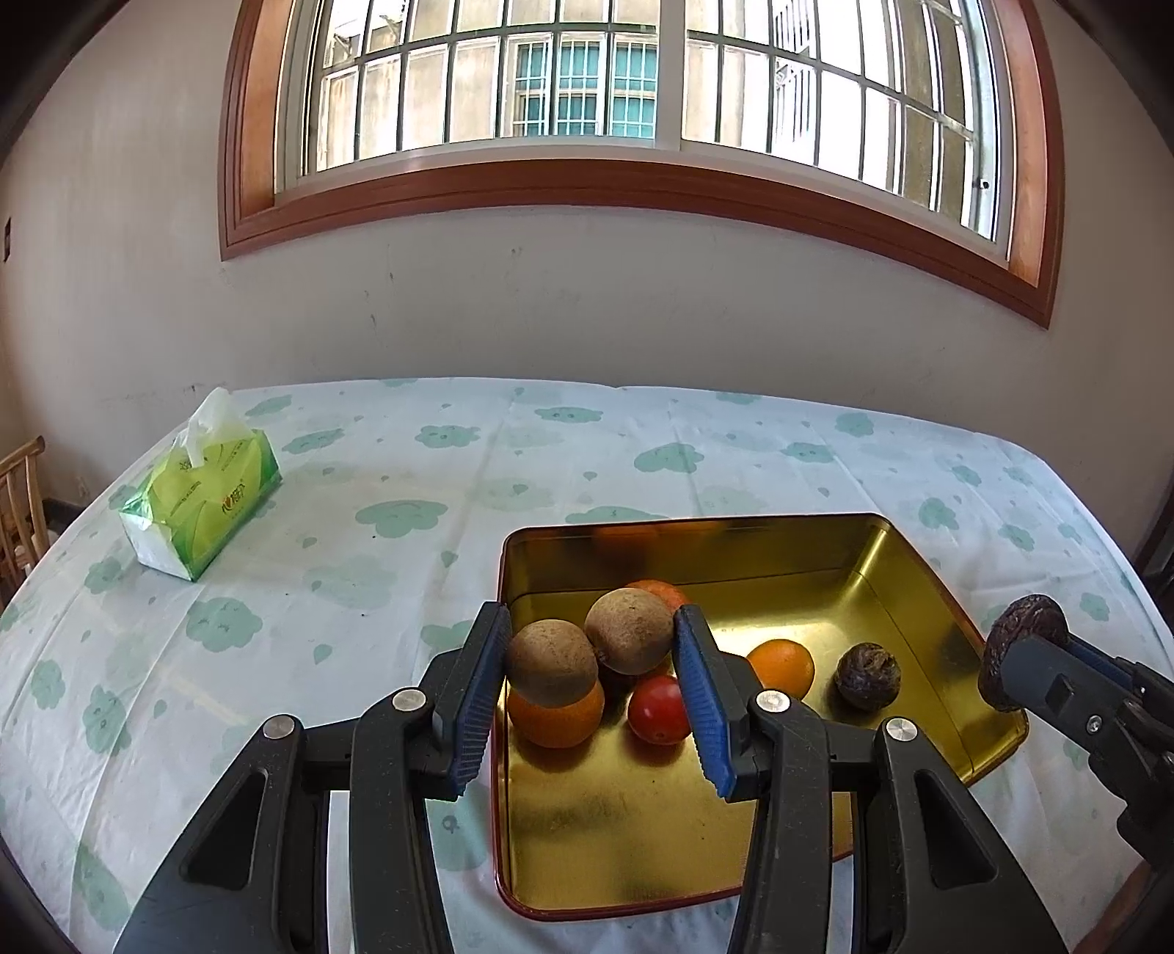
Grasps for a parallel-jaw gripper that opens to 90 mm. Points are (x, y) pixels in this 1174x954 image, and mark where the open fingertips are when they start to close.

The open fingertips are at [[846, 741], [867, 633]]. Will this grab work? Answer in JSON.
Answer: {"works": true}

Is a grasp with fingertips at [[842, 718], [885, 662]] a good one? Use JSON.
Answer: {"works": true}

